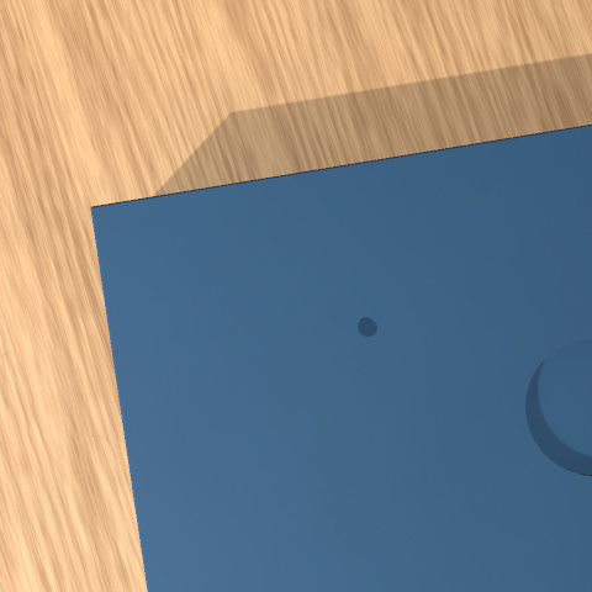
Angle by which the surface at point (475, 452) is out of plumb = 90 degrees
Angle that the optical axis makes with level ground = 84 degrees
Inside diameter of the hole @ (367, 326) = 0.2 in
